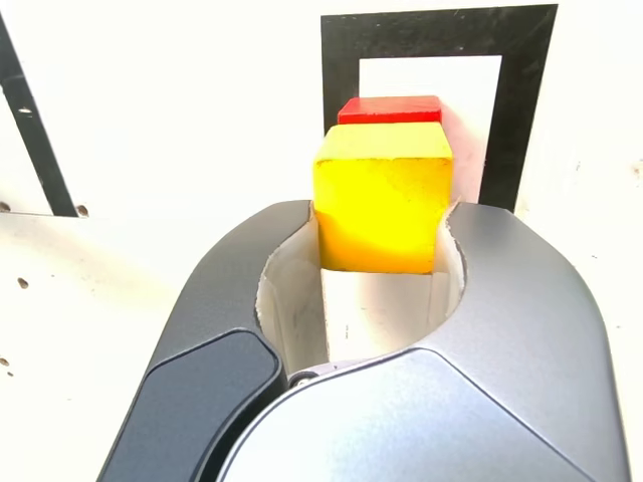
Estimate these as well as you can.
(1) Quick check: how far is the yellow cube at pixel column 383, row 201 from the surface at column 176, row 438?
Solution: Around 76 millimeters.
(2) Estimate the distance from the camera to the yellow cube at pixel column 383, row 201.
Solution: Around 109 millimeters.
(3) Estimate, in the real 3D scene, the distance from the surface at column 273, row 48 to the surface at column 354, row 286.
Solution: Around 139 millimeters.
